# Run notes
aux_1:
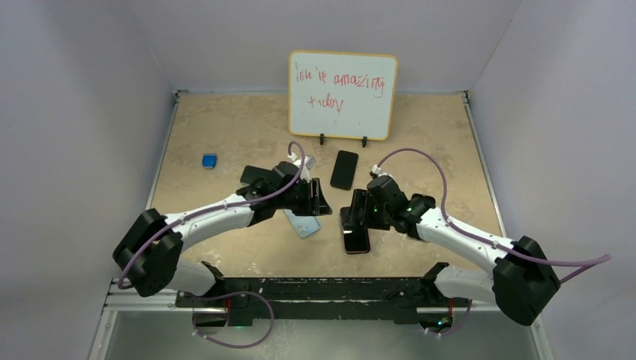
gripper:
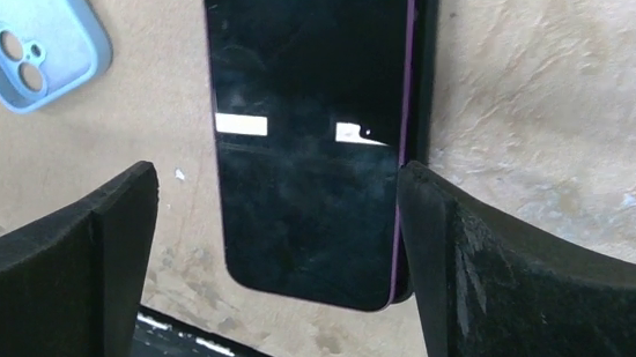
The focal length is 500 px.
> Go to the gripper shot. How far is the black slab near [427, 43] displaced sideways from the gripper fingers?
right by 4.7 centimetres
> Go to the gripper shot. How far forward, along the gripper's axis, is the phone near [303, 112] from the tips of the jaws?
3.0 centimetres
